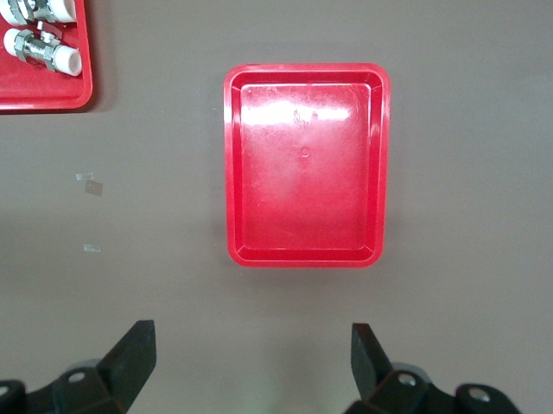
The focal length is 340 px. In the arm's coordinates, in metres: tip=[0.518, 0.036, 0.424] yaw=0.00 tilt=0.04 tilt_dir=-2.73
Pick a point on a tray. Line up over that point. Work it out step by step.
Tray: pixel (306, 125)
Where the gripper would land: (279, 210)
Error right in the image ≈ 0.046 m
Error up in the image ≈ 0.144 m
Image right, in the arm's axes = (cos(yaw), sin(yaw)) = (cos(0.00), sin(0.00)) = (1.000, 0.000)
Image up, in the arm's axes = (-sin(yaw), cos(yaw)) = (0.000, 1.000)
Move = error right × image right + error up × image up = 0.046 × (1.000, 0.000) + 0.144 × (0.000, 1.000) = (0.046, 0.144) m
Target = tip + move = (0.518, 0.036) + (0.046, 0.144) = (0.564, 0.180) m
Length of the move = √(0.046² + 0.144²) = 0.151 m
Lined up before the move (within 0.02 m)? 0.151 ≥ 0.02, so no
